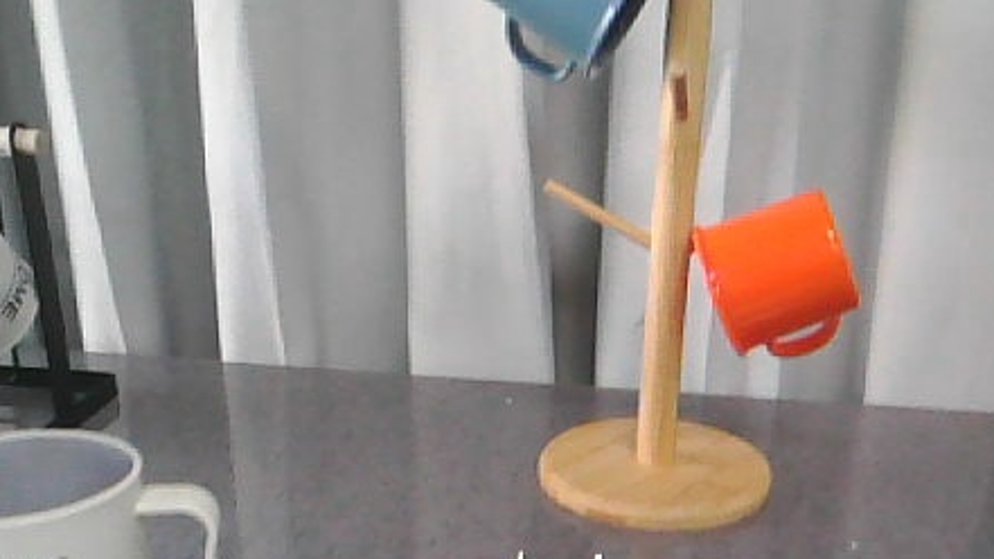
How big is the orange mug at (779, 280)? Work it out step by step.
Physical span ≈ 6.8 cm
Edges: (713, 303), (846, 259)
Apparent span = √((846 - 713)² + (303 - 259)²) = 140 px
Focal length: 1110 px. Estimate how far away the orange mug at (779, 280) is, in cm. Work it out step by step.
Depth = focal length · physical span / apparent span = 1110 · 6.8 / 140 = 53.9 cm
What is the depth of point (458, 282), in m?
0.75
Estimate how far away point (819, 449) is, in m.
0.67
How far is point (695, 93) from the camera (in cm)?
53.2
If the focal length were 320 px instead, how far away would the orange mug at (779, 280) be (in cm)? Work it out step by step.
Depth = focal length · physical span / apparent span = 320 · 6.8 / 140 = 15.5 cm
